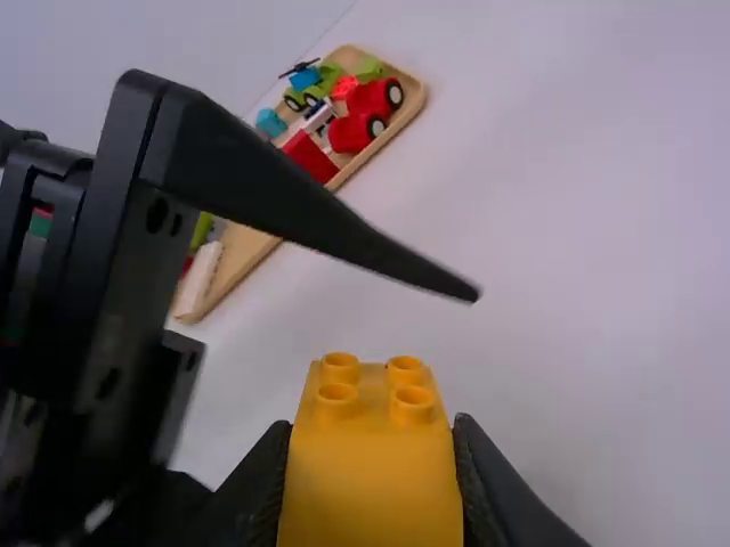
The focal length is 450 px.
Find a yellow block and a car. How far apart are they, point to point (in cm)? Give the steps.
Yellow block: pixel (371, 466), depth ≈ 7.9 cm
Car: pixel (373, 101), depth ≈ 46.1 cm
Difference across the image ≈ 21.6 cm
Depth difference = 46.1 - 7.9 = 38.2 cm
Straight-line distance = sqrt(difference across the image^2 + depth difference^2) = sqrt(21.6^2 + 38.2^2) = 43.9 cm
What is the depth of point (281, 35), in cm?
70.6
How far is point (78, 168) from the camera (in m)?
0.086
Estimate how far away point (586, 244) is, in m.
0.274
